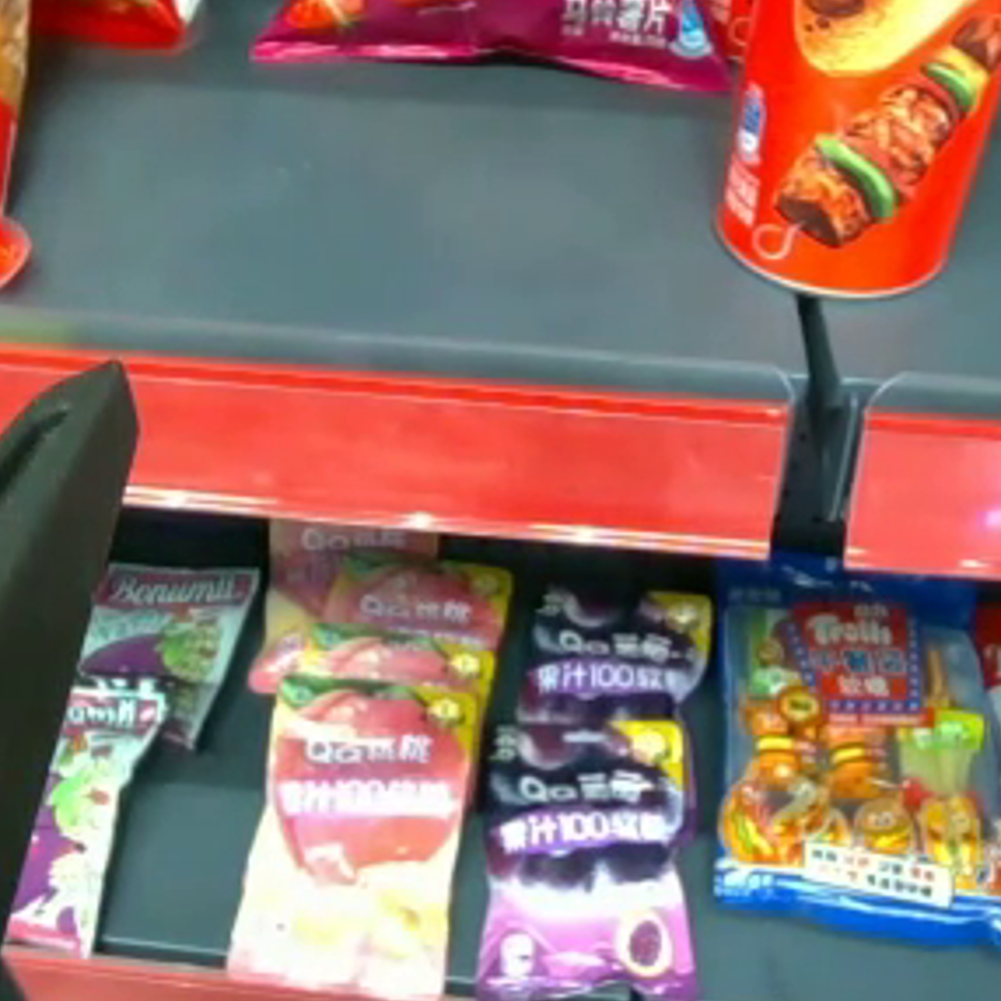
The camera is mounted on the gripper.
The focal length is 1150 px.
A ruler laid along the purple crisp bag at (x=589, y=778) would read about 14.3 centimetres.
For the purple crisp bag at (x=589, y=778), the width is 9.8 centimetres.
